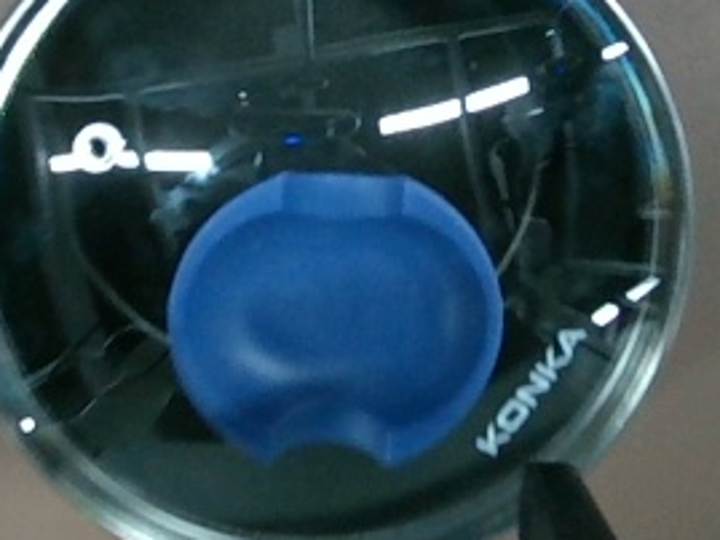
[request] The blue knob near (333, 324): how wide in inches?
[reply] 2.4 inches
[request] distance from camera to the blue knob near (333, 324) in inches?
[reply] 7.6 inches
